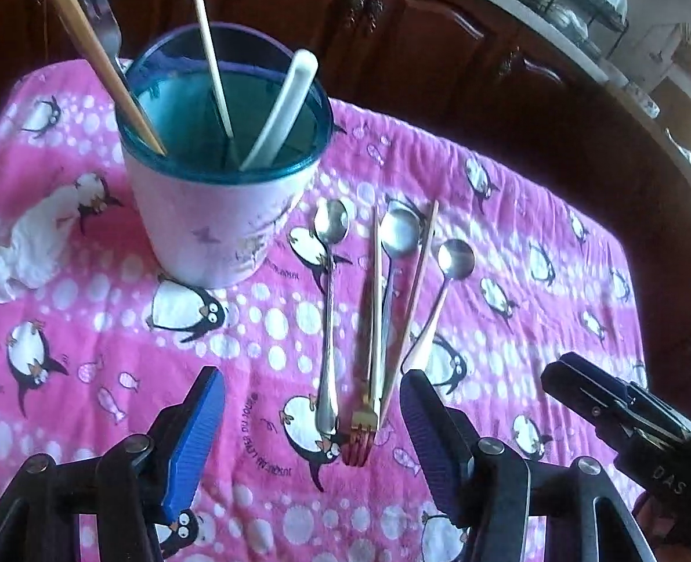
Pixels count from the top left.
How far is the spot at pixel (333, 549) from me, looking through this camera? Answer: ~167 millimetres
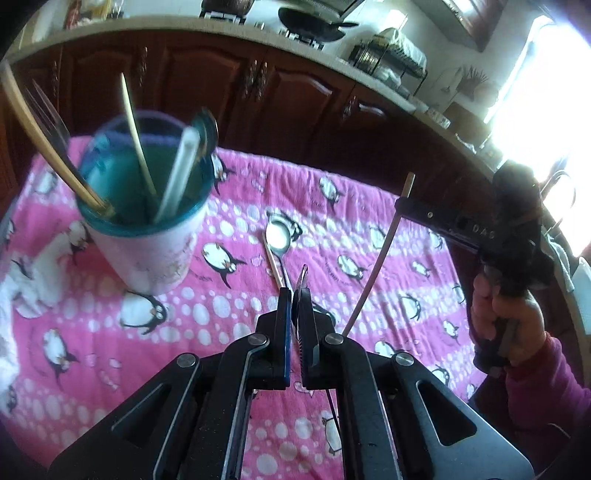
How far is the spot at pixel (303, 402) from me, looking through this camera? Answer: ~184 millimetres
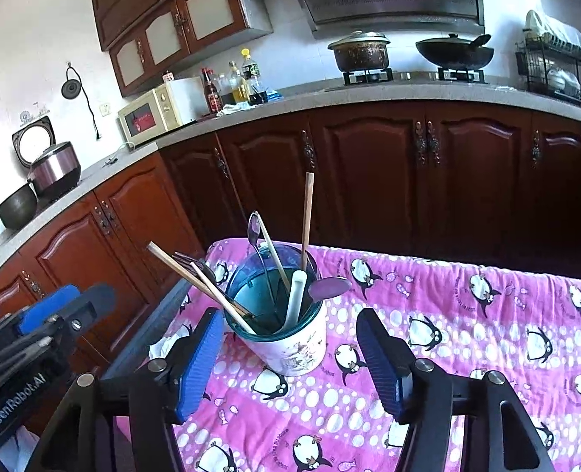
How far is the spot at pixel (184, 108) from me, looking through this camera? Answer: ~1281 millimetres
